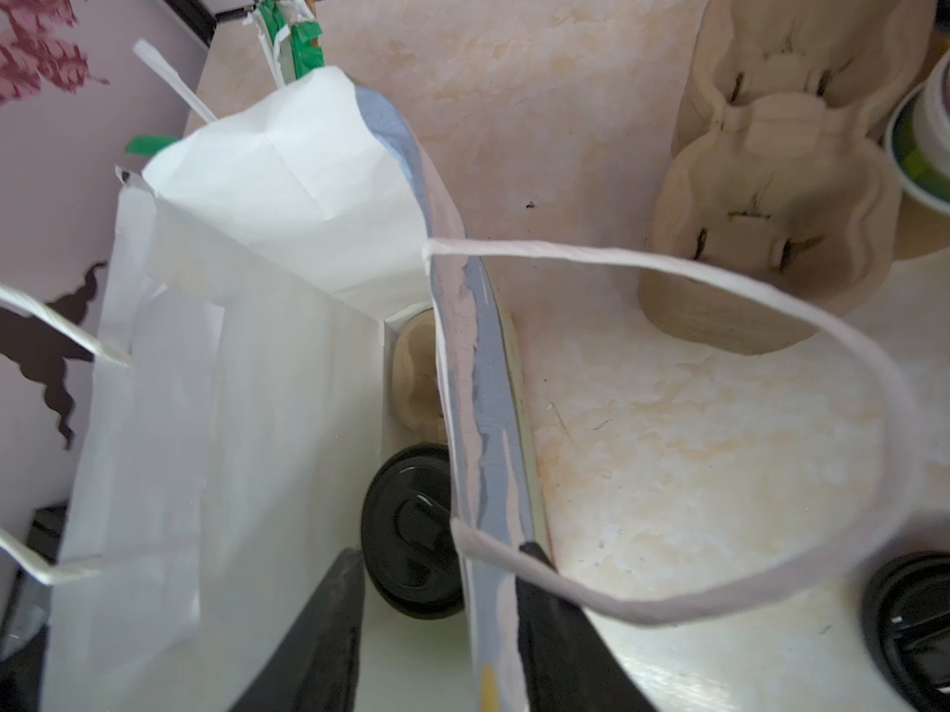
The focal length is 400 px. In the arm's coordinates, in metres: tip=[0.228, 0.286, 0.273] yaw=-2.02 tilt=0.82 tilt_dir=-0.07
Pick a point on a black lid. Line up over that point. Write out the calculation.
Black lid: pixel (404, 525)
Spot straight below the gripper: (550, 489)
Error right in the image ≈ -0.072 m
Error up in the image ≈ -0.012 m
Image right, in the arm's axes = (cos(yaw), sin(yaw)) = (cos(-2.02), sin(-2.02)) = (-0.434, -0.901)
Image up, in the arm's axes = (-sin(yaw), cos(yaw)) = (0.901, -0.434)
Move = error right * image right + error up * image up = -0.072 * (-0.434, -0.901) + (-0.012) * (0.901, -0.434) = (0.020, 0.070) m
New position = tip + move = (0.228, 0.286) + (0.020, 0.070) = (0.248, 0.356) m
Length of the move = sqrt(0.020^2 + 0.070^2) = 0.073 m
Lined up before the move (within 0.02 m)? 0.073 >= 0.02, so no
